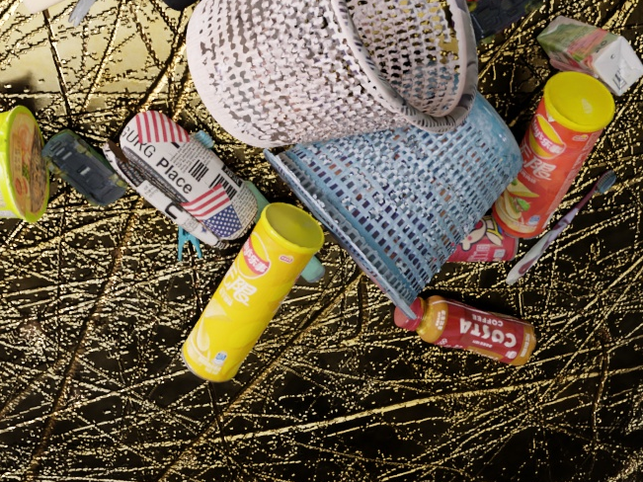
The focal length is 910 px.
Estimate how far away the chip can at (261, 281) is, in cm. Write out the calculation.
Opposite edges: (303, 210), (202, 378)
True size across the line of sight ≈ 21.3 cm
Size in pixels = √((303 − 202)² + (378 − 210)²) = 196 px
Depth = focal length × true size ÷ size in pixels = 910 × 21.3 ÷ 196 = 98.9 cm
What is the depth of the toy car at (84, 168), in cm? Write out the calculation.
Opposite edges: (50, 138), (118, 199)
True size across the line of sight ≈ 9.2 cm
Size in pixels = √((118 − 50)² + (199 − 138)²) = 91 px
Depth = focal length × true size ÷ size in pixels = 910 × 9.2 ÷ 91 = 92.0 cm
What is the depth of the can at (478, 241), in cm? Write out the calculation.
Opposite edges: (449, 256), (514, 256)
True size across the line of sight ≈ 7.5 cm
Size in pixels = 514 − 449 = 65 px
Depth = focal length × true size ÷ size in pixels = 910 × 7.5 ÷ 65 = 105.0 cm
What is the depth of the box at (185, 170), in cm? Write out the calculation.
Opposite edges: (127, 123), (246, 233)
True size across the line of sight ≈ 16.6 cm
Size in pixels = √((246 − 127)² + (233 − 123)²) = 162 px
Depth = focal length × true size ÷ size in pixels = 910 × 16.6 ÷ 162 = 93.2 cm
